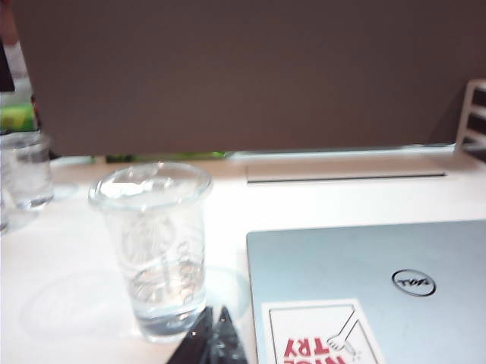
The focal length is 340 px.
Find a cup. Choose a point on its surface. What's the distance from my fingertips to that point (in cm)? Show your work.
Where the fingertips would meet: at (215, 320), depth ≈ 9.5 cm
Cup: at (26, 170), depth ≈ 54.3 cm
Forward = object depth - fingertip depth = 54.3 - 9.5 = 44.8 cm
Right of the fingertips ≈ -34.0 cm
Down from the fingertips ≈ -5.8 cm
Total distance = √(forward² + right² + down²) = √(44.8² + (-34.0)² + (-5.8)²) = 56.5 cm
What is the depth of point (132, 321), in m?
0.329
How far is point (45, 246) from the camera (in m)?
0.453
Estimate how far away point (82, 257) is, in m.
0.429
